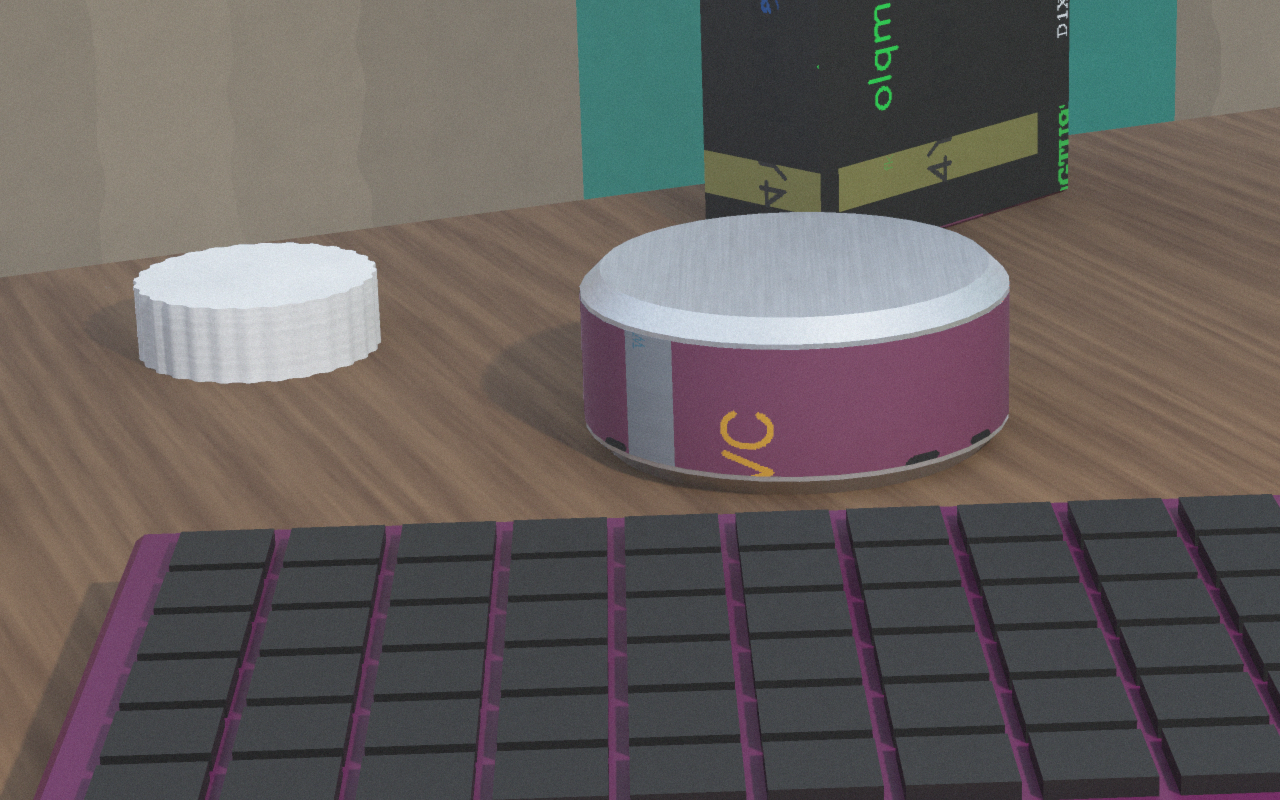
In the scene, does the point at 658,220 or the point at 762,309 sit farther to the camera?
the point at 658,220

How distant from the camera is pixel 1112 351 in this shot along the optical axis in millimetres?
675

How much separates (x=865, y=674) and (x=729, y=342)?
0.12m

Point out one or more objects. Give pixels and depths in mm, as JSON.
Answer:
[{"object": "can", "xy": [795, 351], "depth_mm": 582}]

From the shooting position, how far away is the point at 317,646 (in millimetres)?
487

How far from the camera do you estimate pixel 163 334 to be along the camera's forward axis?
67.8 centimetres

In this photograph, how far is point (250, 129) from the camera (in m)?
3.96

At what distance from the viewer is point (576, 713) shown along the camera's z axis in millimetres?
460

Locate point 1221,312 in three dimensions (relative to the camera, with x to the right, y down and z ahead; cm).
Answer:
(13.0, -1.9, 70.0)

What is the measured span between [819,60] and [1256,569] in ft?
0.83

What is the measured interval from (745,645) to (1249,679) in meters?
0.08

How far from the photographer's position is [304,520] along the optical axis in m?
0.59

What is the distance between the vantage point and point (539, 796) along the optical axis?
0.43m

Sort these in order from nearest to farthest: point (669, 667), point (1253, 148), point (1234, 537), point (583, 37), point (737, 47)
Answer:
point (669, 667) < point (1234, 537) < point (737, 47) < point (1253, 148) < point (583, 37)

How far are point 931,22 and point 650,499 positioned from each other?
20.4 centimetres

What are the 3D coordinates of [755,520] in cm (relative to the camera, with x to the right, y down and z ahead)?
(2.0, 2.0, 53.4)

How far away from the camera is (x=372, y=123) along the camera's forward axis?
13.115 ft

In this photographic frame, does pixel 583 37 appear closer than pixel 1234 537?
No
